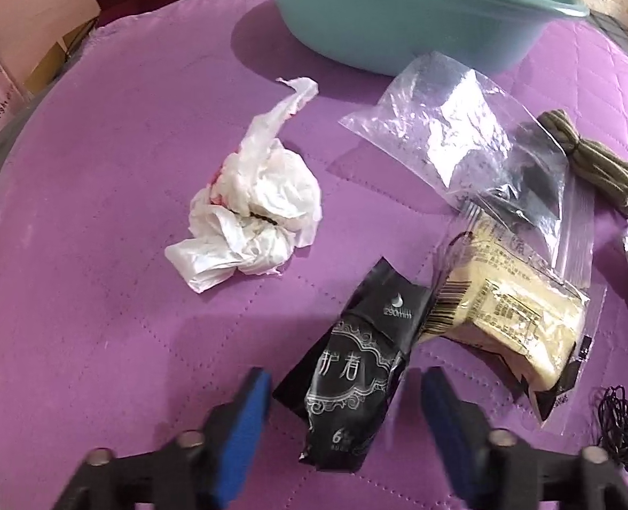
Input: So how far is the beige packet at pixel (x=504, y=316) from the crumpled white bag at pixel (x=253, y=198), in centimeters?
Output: 10.3 cm.
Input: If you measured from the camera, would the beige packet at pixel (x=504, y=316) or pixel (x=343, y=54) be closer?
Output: The beige packet at pixel (x=504, y=316).
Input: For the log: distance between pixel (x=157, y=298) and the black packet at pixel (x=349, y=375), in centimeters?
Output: 10.0 cm.
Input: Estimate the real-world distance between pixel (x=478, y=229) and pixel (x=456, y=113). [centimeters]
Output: 6.1 cm.
